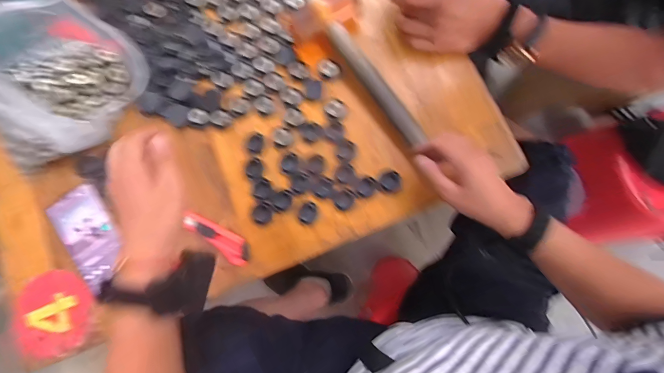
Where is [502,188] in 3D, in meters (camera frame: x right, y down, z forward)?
(0.193, 0.002, 0.379)

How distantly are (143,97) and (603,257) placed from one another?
62.5 centimetres

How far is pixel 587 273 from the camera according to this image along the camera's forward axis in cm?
35.9

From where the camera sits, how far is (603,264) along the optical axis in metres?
0.350

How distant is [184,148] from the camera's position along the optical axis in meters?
0.508

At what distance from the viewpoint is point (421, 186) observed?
1.482 ft

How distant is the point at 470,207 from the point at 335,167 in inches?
7.50

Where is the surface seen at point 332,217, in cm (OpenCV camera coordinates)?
(0.0, 4.4, 47.4)

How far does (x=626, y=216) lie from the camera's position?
727mm

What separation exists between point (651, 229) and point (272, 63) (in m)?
0.843

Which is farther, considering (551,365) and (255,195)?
(255,195)

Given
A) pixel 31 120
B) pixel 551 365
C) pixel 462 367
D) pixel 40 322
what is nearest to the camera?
pixel 551 365

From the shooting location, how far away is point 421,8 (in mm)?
477

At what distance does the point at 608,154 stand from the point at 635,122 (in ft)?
0.243

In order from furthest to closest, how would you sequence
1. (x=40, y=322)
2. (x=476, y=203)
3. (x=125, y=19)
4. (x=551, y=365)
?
(x=125, y=19), (x=40, y=322), (x=476, y=203), (x=551, y=365)

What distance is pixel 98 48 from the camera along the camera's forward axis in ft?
1.697

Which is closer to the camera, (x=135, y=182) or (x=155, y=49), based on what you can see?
(x=135, y=182)

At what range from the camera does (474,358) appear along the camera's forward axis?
0.312 metres

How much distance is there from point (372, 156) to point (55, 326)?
516 mm

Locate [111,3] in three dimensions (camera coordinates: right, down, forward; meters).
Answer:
(-0.358, -0.298, 0.542)

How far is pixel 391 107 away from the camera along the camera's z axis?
47.5 centimetres

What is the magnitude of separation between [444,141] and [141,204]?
317 mm
